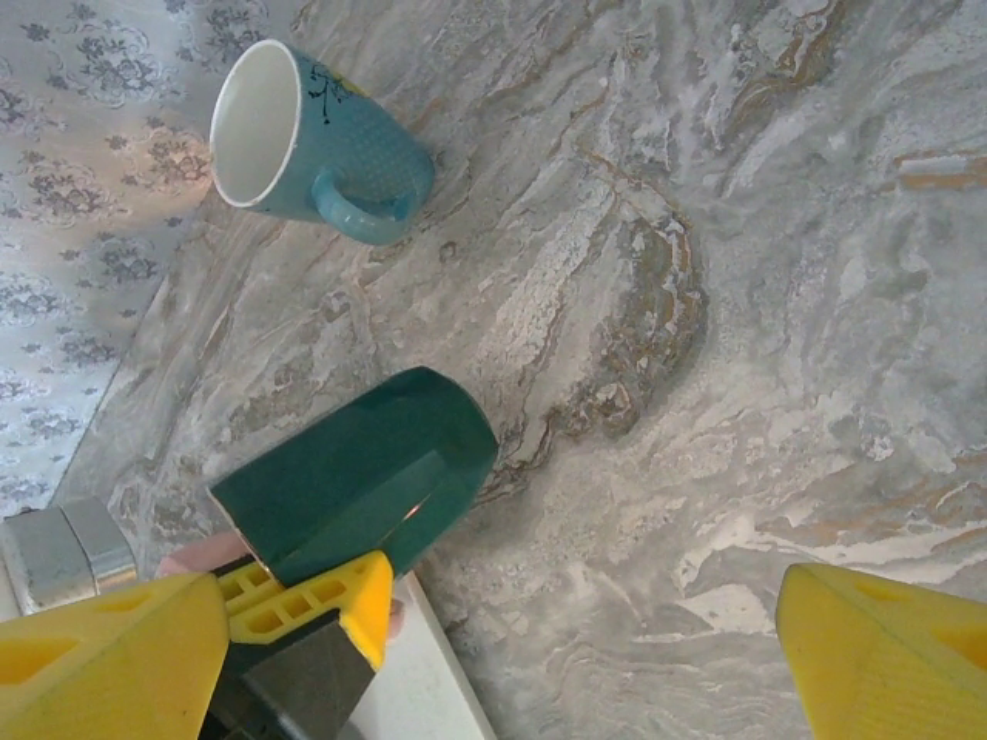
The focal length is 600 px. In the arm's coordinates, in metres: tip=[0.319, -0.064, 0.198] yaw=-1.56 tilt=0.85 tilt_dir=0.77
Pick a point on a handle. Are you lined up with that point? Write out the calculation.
Handle: pixel (361, 224)
Spot straight below the gripper: (786, 503)
Error right in the image ≈ -0.157 m
Error up in the image ≈ 0.131 m
Image right, in the arm's axes = (cos(yaw), sin(yaw)) = (cos(-1.56), sin(-1.56)) = (0.011, -1.000)
Image up, in the arm's axes = (-sin(yaw), cos(yaw)) = (1.000, 0.011)
Move = error right × image right + error up × image up = -0.157 × (0.011, -1.000) + 0.131 × (1.000, 0.011) = (0.129, 0.158) m
Goal = tip + move = (0.319, -0.064) + (0.129, 0.158) = (0.448, 0.094) m
Length of the move = √(0.129² + 0.158²) = 0.204 m
Lined up (within 0.02 m)? 0.204 ≥ 0.02, so no
